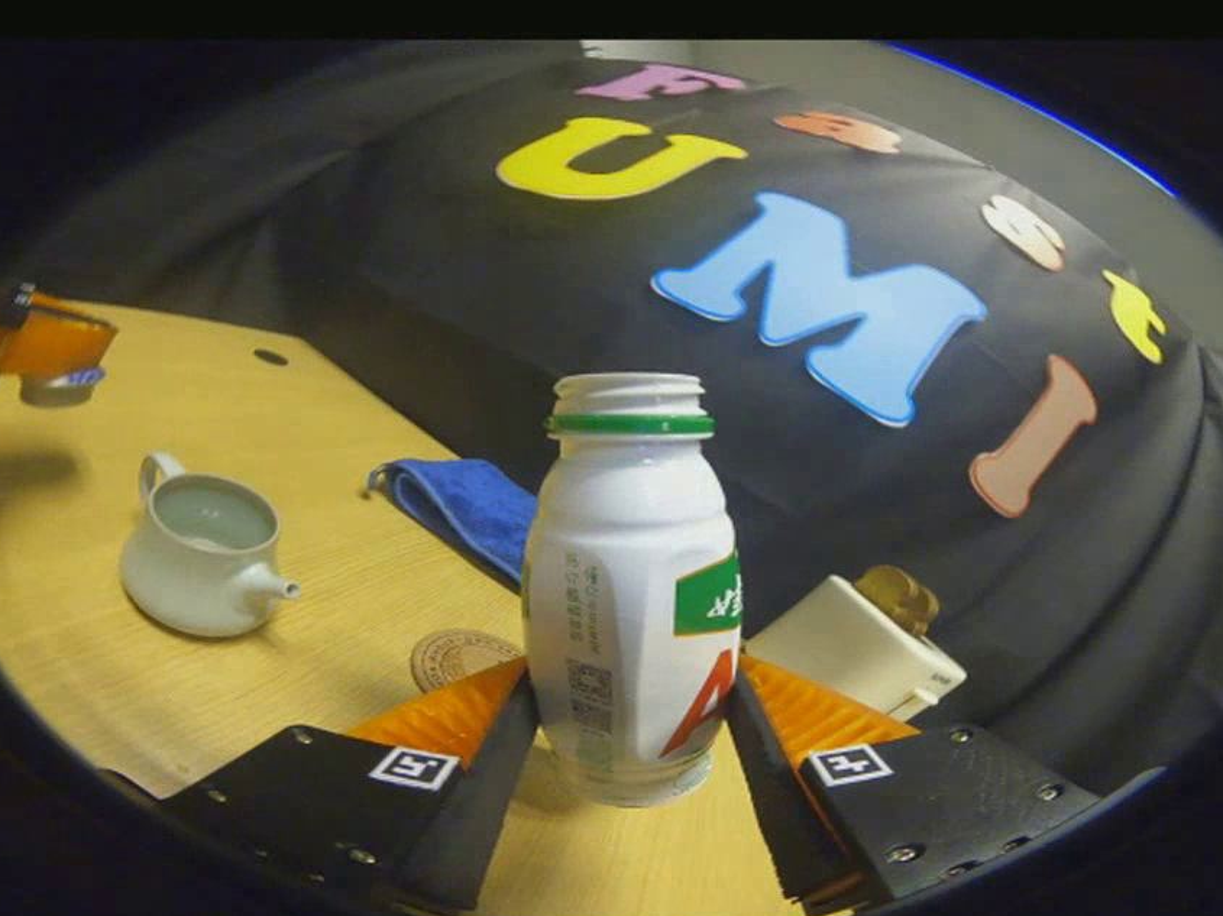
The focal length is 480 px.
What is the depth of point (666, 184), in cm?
45.2
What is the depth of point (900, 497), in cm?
50.3
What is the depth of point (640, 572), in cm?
9.8
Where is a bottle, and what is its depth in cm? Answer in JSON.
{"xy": [628, 553], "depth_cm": 9.7}
